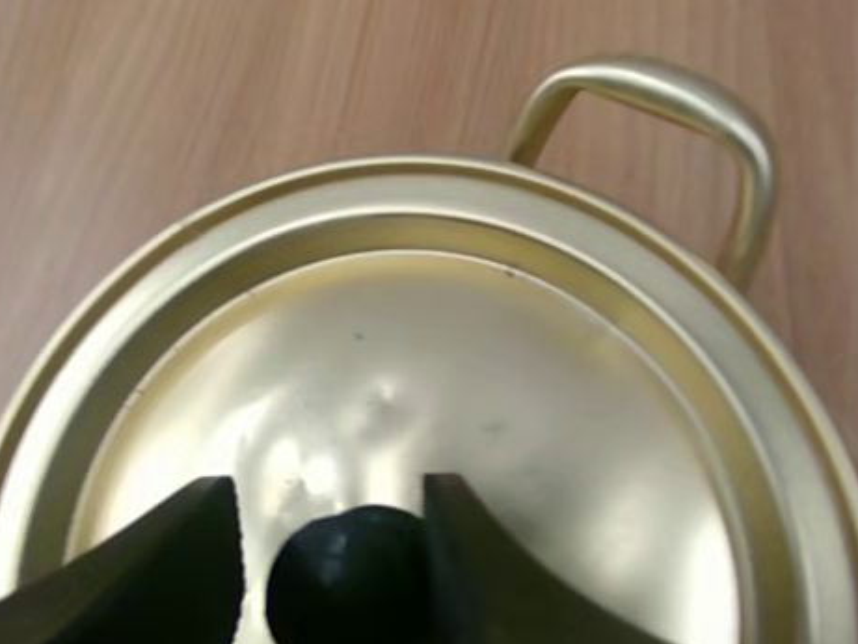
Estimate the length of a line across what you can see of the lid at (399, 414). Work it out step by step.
True span ≈ 15.5 cm
Edge pixels: (8, 414), (823, 414)
Span in pixels = 823 − 8 = 815 px
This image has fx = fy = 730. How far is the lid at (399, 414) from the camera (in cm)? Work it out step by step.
Depth = focal length × true span / span in pixels = 730 × 15.5 / 815 = 13.9 cm
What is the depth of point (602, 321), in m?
0.135
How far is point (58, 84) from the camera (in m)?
0.270
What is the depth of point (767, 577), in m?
0.118
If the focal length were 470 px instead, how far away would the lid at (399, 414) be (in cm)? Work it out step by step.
Depth = focal length × true span / span in pixels = 470 × 15.5 / 815 = 8.9 cm
